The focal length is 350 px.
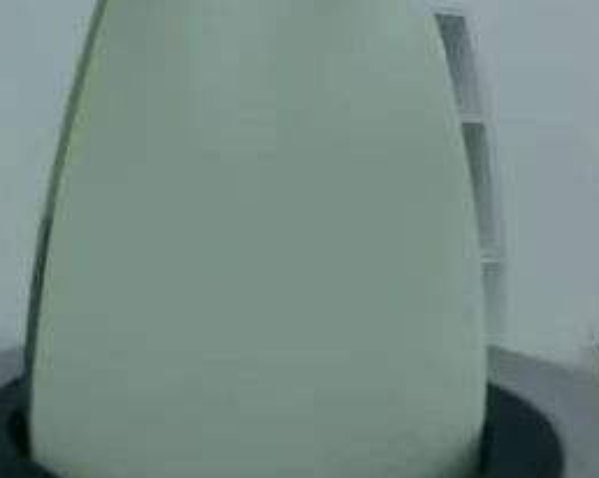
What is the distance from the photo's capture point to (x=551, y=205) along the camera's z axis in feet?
3.330

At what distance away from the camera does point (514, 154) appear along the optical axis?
100.9 centimetres

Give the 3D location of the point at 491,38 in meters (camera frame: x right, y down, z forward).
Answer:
(0.692, -0.652, 1.030)

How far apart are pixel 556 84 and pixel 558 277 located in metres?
0.647

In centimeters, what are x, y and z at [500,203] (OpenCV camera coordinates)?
(45.8, -6.6, 76.4)

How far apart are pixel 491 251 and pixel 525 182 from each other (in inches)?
16.29

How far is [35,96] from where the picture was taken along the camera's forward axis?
0.955 m

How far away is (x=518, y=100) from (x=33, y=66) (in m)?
1.730

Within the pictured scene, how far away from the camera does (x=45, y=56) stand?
3.141ft

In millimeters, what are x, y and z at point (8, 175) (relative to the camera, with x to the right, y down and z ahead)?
(-1001, -175, 948)

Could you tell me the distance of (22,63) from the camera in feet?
3.125

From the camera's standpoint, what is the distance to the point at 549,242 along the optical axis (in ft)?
3.306

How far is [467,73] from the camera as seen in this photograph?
814 millimetres

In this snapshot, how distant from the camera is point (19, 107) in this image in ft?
3.123

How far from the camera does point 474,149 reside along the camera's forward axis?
2.695 ft

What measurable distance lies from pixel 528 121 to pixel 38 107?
1674 mm

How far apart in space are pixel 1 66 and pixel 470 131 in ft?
5.377
